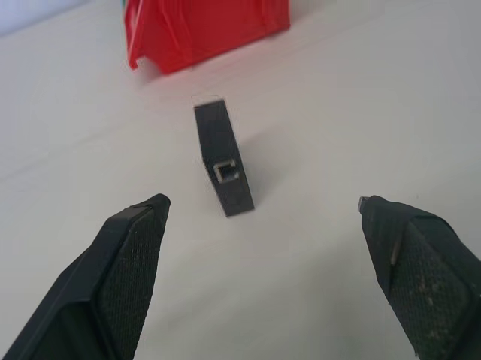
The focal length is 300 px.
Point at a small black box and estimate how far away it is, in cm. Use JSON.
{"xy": [221, 157], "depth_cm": 13.7}
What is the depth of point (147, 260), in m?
0.081
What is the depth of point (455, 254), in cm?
6.2
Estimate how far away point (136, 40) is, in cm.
24.6
